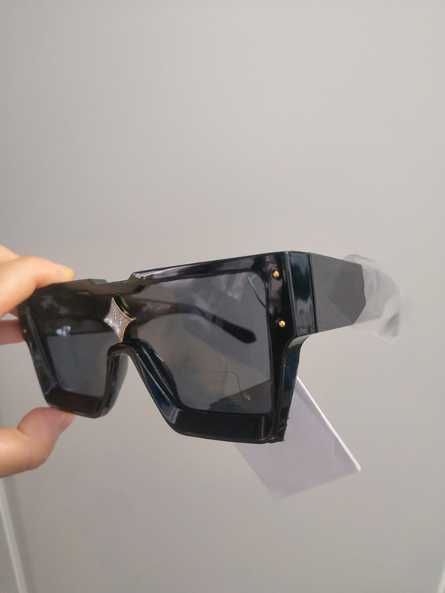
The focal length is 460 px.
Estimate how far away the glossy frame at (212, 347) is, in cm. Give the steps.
Opposite edges: (28, 350), (366, 304)
Actual size ≈ 16.4 cm
Apparent size = √((366 − 28)² + (350 − 304)²) = 341 px
Depth = focal length × actual size / apparent size = 460 × 16.4 / 341 = 22.1 cm
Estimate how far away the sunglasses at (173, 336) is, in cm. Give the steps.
Opposite edges: (28, 350), (366, 302)
Actual size ≈ 16.5 cm
Apparent size = √((366 − 28)² + (350 − 302)²) = 341 px
Depth = focal length × actual size / apparent size = 460 × 16.5 / 341 = 22.3 cm
